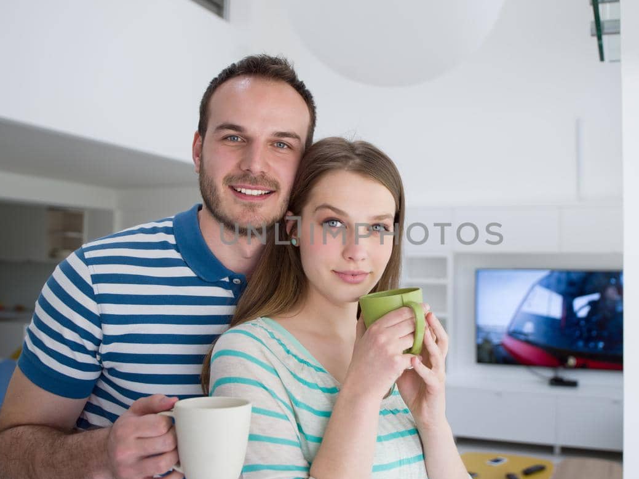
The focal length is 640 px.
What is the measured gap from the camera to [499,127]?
18.8ft

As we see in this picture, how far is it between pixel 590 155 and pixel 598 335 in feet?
4.97

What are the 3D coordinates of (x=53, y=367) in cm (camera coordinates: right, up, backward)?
(-47, -23, -117)

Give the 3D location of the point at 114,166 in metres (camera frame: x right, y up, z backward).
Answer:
(-1.62, 0.58, -5.22)

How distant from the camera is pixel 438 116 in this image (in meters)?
5.97

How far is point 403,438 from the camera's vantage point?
0.97 meters

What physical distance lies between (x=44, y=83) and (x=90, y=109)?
13.8 inches

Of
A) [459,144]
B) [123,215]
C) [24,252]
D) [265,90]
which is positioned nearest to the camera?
[265,90]

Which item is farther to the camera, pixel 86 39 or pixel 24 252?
pixel 24 252

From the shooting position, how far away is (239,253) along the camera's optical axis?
46.8 inches

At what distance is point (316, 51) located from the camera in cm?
221

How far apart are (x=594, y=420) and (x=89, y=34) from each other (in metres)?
4.49

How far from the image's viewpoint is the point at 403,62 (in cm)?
214

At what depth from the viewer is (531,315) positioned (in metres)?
5.41

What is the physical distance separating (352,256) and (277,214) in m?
0.19

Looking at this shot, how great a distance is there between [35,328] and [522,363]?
492 cm

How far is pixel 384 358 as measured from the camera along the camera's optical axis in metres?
0.83

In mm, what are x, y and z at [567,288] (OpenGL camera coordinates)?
(2067, -410, -5263)

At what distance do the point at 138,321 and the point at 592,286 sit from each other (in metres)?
4.76

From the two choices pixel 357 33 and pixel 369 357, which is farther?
pixel 357 33

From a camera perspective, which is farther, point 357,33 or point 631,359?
point 357,33

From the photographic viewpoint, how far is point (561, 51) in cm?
553

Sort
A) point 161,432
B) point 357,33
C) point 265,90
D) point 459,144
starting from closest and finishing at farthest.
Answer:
point 161,432
point 265,90
point 357,33
point 459,144
